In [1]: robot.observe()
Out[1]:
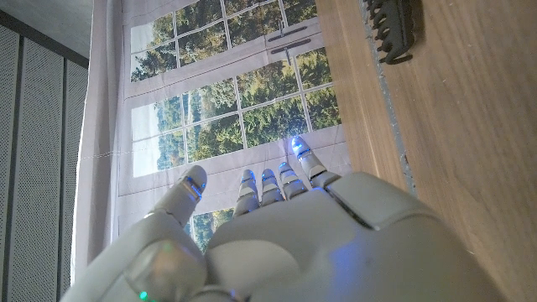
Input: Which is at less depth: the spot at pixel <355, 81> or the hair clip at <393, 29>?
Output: the hair clip at <393, 29>
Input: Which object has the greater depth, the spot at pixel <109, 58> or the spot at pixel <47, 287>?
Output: the spot at pixel <47, 287>
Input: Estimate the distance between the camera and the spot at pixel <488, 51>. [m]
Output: roughly 0.123 m
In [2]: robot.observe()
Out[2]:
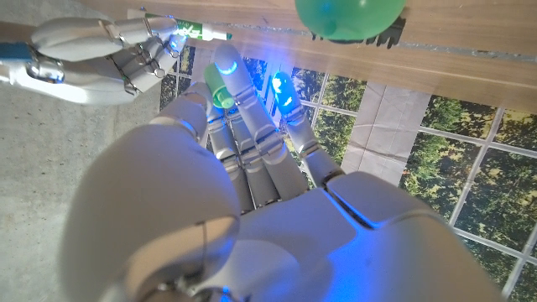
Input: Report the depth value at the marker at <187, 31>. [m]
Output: roughly 0.245 m
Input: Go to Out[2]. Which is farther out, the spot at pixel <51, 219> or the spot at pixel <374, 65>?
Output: the spot at pixel <51, 219>
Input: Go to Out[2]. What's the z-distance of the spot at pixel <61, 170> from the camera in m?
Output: roughly 0.749 m
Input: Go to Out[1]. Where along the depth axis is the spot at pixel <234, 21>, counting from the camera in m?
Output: roughly 0.638 m
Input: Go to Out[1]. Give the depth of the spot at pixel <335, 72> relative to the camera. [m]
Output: roughly 0.483 m
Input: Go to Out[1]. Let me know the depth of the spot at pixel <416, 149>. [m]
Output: roughly 0.213 m
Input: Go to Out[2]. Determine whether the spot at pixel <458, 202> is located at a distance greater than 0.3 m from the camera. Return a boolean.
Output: true
